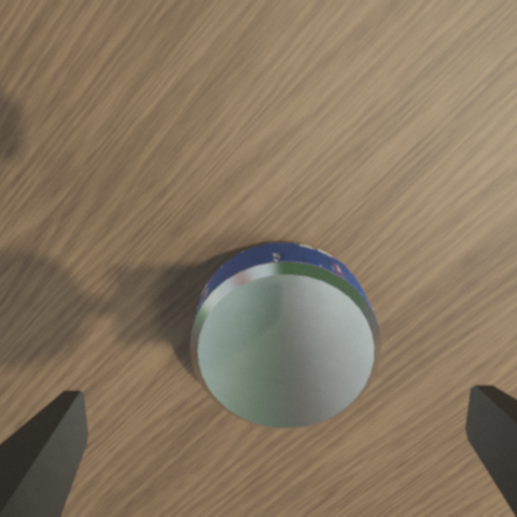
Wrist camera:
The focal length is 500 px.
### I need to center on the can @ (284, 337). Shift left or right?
right

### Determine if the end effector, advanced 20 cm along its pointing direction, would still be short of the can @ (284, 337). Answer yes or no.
no

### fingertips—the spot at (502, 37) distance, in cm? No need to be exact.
18

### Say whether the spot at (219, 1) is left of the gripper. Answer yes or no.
yes

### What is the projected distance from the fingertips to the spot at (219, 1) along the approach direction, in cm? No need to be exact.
12

